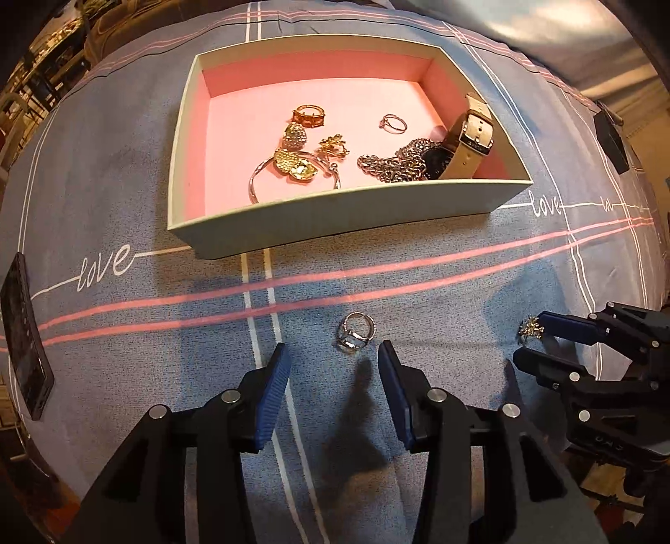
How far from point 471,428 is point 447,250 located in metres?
0.11

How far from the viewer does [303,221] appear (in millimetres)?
116

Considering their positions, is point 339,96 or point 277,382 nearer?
point 277,382

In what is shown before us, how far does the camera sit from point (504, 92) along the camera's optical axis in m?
0.21

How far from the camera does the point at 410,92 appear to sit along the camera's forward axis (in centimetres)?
17.8

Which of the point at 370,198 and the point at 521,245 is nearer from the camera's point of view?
the point at 370,198

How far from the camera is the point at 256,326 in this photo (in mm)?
131

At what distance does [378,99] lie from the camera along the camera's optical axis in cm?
17.0

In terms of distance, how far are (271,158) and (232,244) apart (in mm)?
67

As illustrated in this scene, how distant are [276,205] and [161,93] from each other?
0.21m

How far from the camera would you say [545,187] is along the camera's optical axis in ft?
0.59

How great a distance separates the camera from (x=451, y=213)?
0.15 m

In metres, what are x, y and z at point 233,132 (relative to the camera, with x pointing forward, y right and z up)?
(0.150, -0.072, 0.107)

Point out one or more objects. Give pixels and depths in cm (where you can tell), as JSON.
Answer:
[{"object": "small stone", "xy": [394, 124], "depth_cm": 16.7}, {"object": "flat black phone", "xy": [25, 347]}, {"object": "small black box", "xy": [612, 140]}, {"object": "orange stone", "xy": [309, 119], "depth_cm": 15.3}, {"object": "cream strap", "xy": [471, 138], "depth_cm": 11.0}, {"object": "thin silver ring", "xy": [356, 333]}]

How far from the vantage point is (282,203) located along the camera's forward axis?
94 mm

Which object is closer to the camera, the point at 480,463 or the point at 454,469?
the point at 454,469

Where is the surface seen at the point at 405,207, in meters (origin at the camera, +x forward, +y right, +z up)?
(0.127, 0.037, 0.039)

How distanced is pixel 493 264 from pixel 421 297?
64mm
